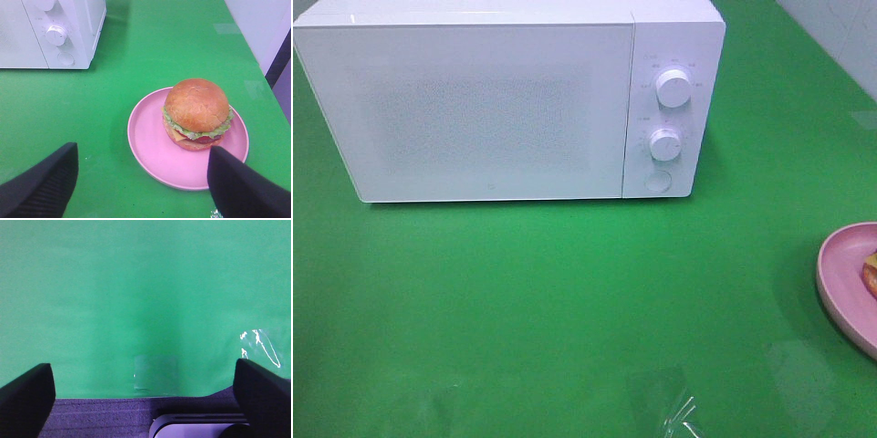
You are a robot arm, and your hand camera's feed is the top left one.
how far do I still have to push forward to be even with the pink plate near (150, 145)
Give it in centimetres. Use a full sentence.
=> In the pointing direction, the distance still to close between the jaws and the pink plate near (150, 145) is 23.4 cm.
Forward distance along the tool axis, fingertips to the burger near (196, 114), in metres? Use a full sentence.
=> The remaining forward travel before the fingers are even with the burger near (196, 114) is 0.191 m.
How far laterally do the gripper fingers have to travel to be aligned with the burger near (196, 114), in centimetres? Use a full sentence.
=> To be in line with the burger near (196, 114), the fingertips should slide 7.6 cm right.
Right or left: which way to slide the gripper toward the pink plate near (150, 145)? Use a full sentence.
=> With the gripper as reference, the pink plate near (150, 145) sits to the right.
